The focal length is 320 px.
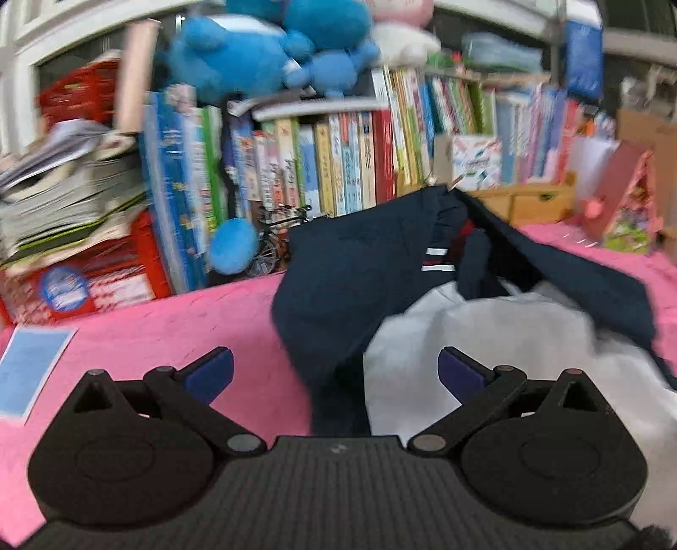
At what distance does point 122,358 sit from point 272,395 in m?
0.196

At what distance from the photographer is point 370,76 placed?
0.440 meters

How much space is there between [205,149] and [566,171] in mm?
755

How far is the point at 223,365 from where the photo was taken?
121mm

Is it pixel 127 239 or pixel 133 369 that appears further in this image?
pixel 127 239

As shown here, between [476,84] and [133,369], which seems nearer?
[133,369]

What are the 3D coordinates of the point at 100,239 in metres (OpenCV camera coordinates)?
(-0.255, -0.036, 0.268)

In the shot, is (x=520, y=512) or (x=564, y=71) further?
(x=564, y=71)

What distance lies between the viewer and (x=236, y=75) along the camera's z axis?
0.341 metres

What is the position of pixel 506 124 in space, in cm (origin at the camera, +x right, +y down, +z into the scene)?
(32.5, -28.7, 49.8)

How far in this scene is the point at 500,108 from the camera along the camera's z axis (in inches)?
19.26

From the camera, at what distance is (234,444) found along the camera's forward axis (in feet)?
0.193

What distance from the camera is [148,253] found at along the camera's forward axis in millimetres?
367

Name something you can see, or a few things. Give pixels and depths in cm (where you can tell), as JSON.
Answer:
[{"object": "pink patterned box", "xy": [630, 211]}, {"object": "blue card", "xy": [31, 370]}, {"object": "smooth white garment", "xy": [486, 338]}, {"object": "pink cloth", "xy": [169, 321], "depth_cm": 35.5}, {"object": "navy garment", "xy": [350, 275]}, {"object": "small wire bicycle", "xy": [275, 236]}]

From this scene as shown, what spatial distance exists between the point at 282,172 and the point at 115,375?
1.142ft

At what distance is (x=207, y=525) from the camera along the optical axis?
3.5 centimetres

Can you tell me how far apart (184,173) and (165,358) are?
230 mm

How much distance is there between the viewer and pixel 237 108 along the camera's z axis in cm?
35.3
